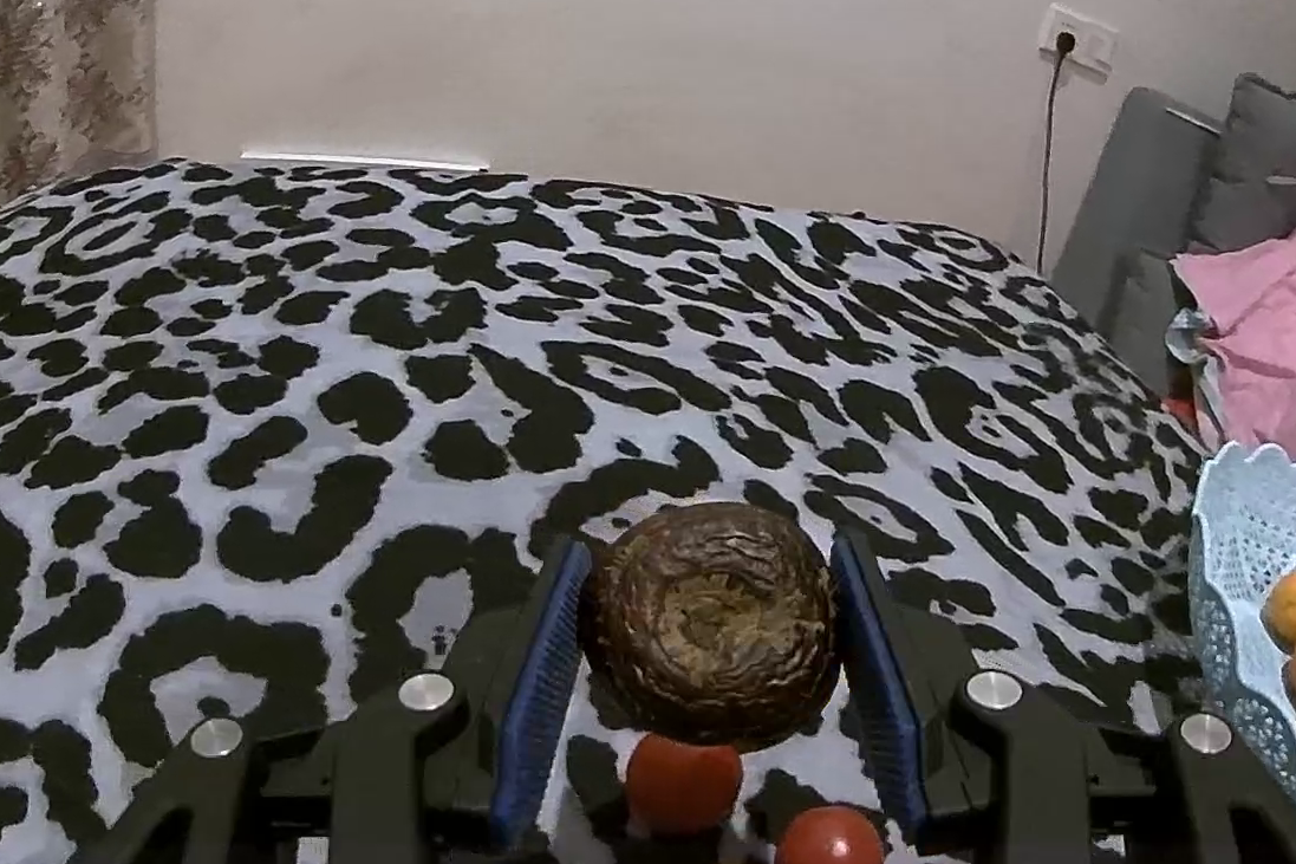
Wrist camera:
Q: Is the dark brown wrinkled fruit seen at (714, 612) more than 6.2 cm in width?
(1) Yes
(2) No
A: 2
